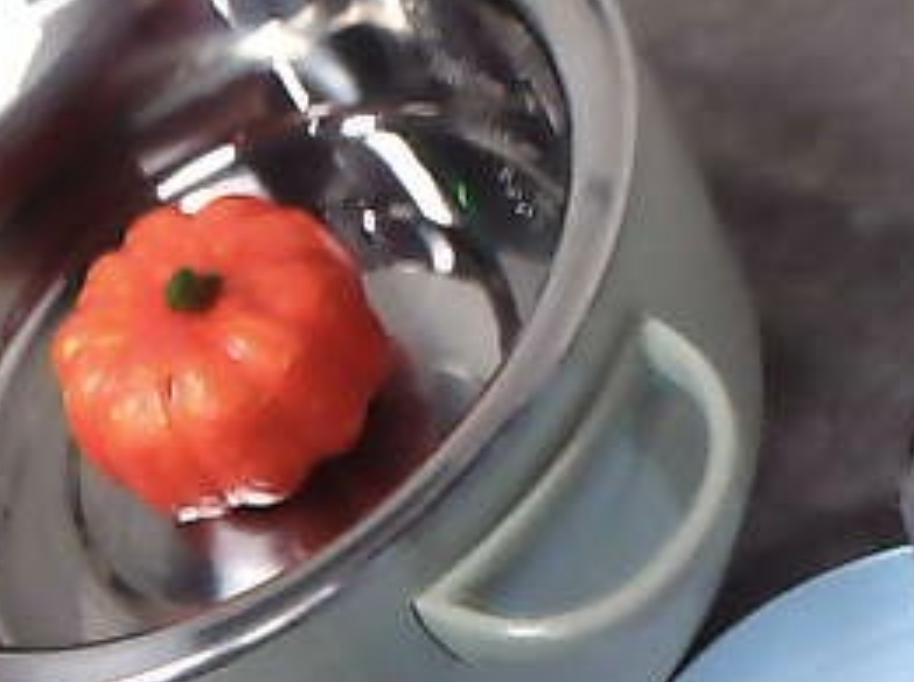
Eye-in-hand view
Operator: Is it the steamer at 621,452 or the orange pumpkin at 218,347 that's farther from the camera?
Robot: It would be the orange pumpkin.
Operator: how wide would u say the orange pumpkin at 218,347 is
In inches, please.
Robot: roughly 3.2 inches
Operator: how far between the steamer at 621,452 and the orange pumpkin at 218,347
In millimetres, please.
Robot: Around 106 millimetres, point to point.
